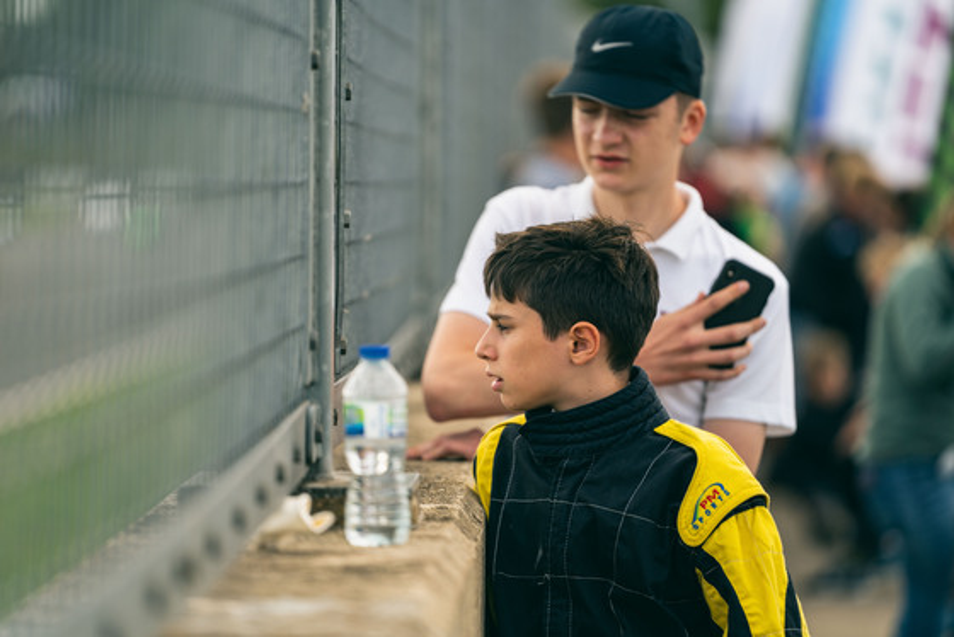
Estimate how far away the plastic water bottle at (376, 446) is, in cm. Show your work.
Endpoints: (374, 345), (378, 546)
Real span ≈ 37.2 cm
Apparent span = √((378 − 374)² + (546 − 345)²) = 201 px
Focal length ≈ 2880 px
Depth = focal length × real span / apparent span = 2880 × 37.2 / 201 = 533.0 cm
